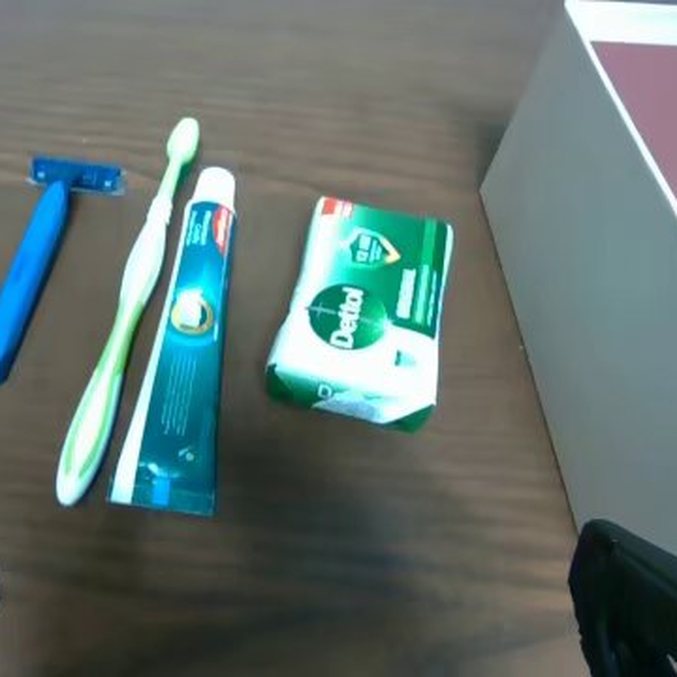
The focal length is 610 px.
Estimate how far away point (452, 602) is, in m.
0.189
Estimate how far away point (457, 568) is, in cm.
19.5
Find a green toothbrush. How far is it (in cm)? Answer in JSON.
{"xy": [85, 442], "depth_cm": 20.2}
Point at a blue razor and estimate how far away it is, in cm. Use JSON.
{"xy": [64, 175], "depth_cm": 27.4}
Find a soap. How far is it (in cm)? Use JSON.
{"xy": [352, 360], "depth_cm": 20.3}
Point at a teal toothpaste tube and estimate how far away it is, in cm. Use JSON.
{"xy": [164, 478], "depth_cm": 19.7}
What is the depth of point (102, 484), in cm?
20.3
